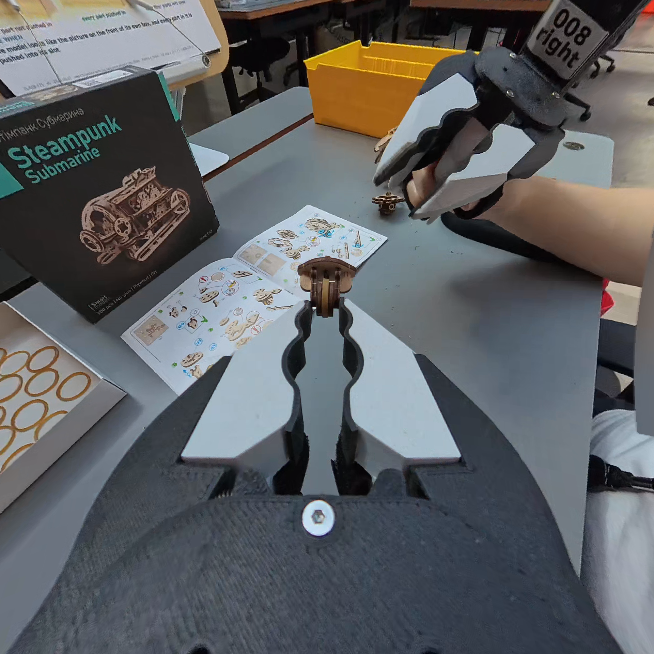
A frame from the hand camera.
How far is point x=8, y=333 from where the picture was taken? About 0.287 metres.
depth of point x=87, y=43 About 0.309 metres.
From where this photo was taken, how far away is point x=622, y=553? About 0.216 metres.
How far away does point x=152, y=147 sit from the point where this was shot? About 0.272 metres.
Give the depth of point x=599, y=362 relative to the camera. About 0.390 metres.
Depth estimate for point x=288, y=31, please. About 2.019 metres.
